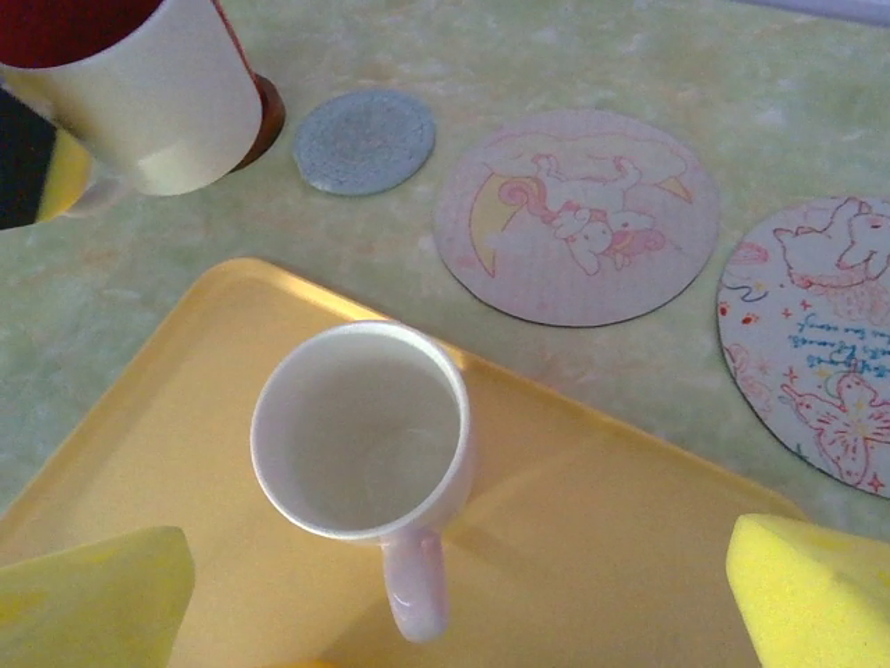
Sideways direction for the small grey coaster @ <363, 142> to reach alignment with the gripper, in image terms: right.
For it to be horizontally centred in the picture, the round unicorn coaster @ <579, 219> would have to travel to the left.
In the image, the sideways direction toward the yellow tray @ <586, 549> for the gripper is right.
Vertical direction in the photo, the small grey coaster @ <363, 142> to the yellow tray @ <586, 549>: down.
the on-screen vertical direction for getting the yellow tray @ <586, 549> to the round unicorn coaster @ <579, 219> is up
